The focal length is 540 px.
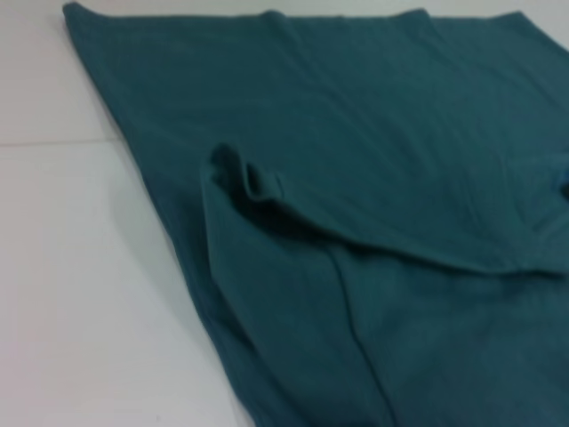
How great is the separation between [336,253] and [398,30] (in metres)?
0.34

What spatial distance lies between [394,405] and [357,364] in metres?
0.02

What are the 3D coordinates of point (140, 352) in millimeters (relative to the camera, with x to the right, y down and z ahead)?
(-56, 56, 223)

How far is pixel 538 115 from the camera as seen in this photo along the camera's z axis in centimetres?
45.7

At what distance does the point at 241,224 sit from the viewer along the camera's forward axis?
0.925 ft

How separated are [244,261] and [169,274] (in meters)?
0.04

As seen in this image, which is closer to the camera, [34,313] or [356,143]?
[34,313]

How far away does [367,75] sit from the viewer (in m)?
0.45

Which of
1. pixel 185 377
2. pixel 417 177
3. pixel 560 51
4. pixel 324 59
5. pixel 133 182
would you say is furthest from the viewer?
pixel 560 51

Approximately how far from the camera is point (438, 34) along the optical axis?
552 millimetres

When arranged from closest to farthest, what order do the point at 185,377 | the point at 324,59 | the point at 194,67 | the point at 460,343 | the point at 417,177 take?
1. the point at 185,377
2. the point at 460,343
3. the point at 417,177
4. the point at 194,67
5. the point at 324,59

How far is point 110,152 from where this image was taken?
1.031 feet

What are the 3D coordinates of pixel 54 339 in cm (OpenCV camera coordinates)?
(-9.0, 5.0, 22.0)

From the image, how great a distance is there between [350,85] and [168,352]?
0.28 m

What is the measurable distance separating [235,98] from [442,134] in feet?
0.51

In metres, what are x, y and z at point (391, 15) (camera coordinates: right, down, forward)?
(0.117, -0.209, 0.568)

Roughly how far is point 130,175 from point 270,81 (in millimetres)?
156

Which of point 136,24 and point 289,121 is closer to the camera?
point 289,121

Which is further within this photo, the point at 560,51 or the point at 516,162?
the point at 560,51

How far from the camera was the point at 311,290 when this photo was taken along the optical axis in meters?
0.26

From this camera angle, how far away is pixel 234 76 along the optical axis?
0.41 meters

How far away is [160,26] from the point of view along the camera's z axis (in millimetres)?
444

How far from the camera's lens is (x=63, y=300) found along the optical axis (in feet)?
0.77
